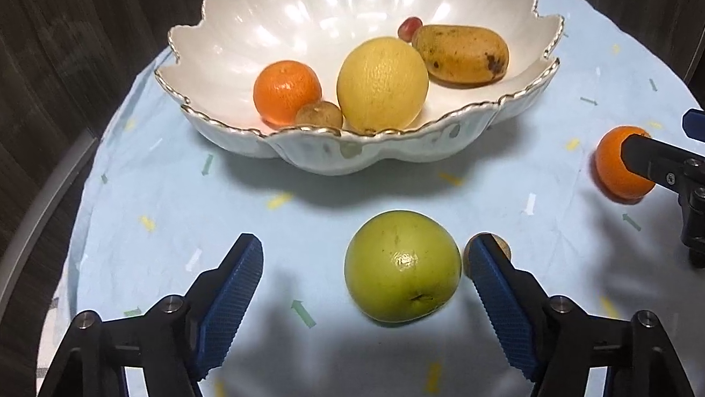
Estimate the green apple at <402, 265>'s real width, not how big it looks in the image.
roughly 4.6 cm
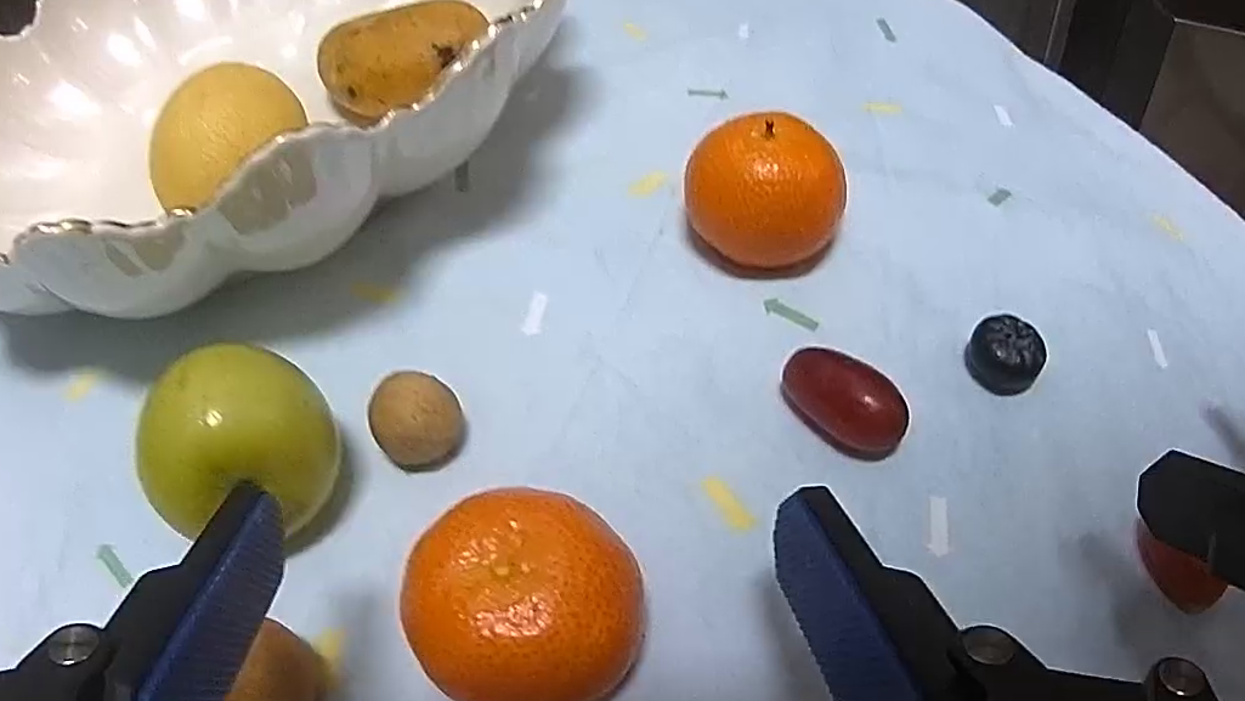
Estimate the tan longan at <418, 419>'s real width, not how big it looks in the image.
roughly 2.2 cm
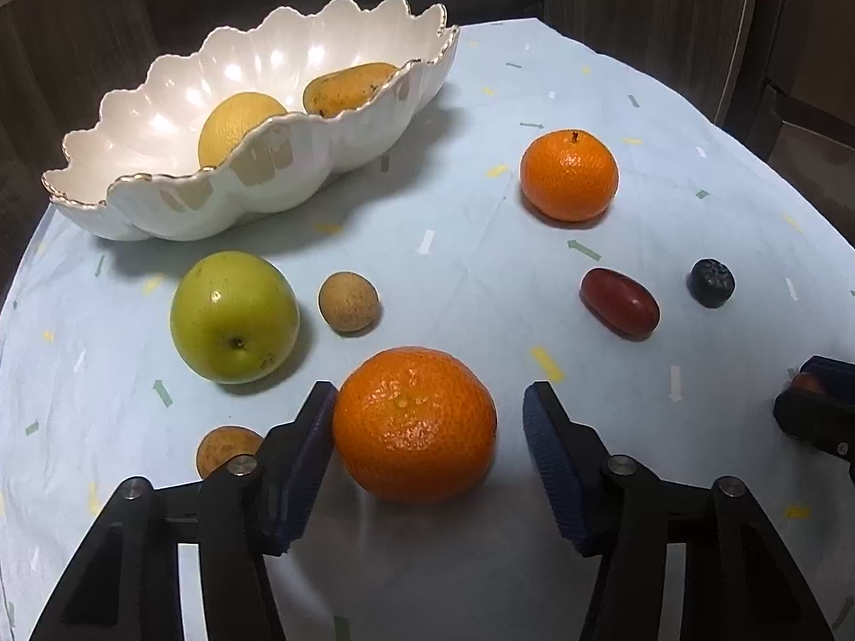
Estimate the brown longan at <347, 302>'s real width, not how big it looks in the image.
roughly 2.2 cm
